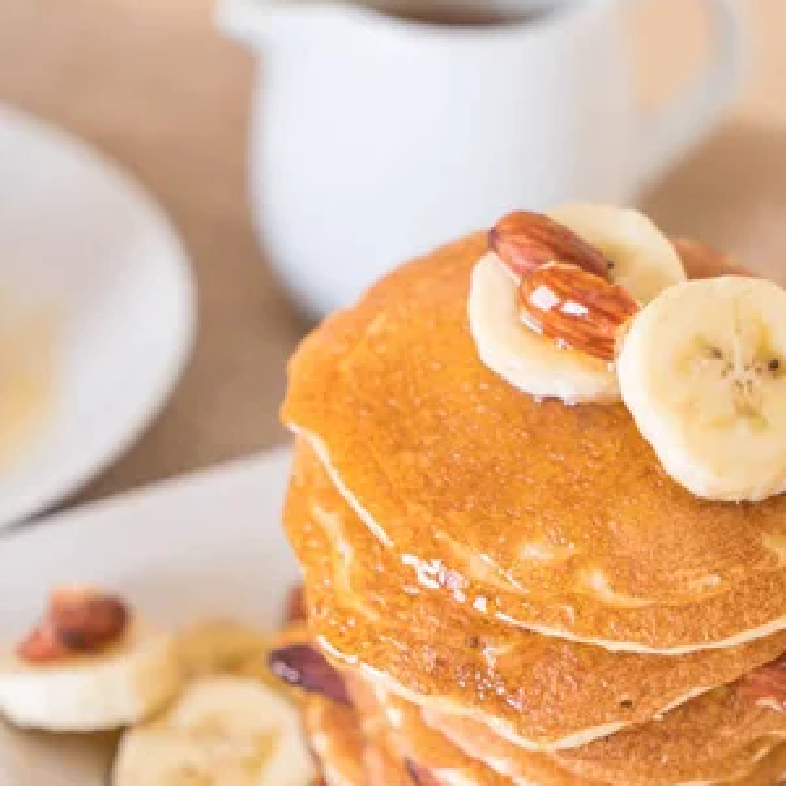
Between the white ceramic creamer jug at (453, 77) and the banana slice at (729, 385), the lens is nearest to the banana slice.
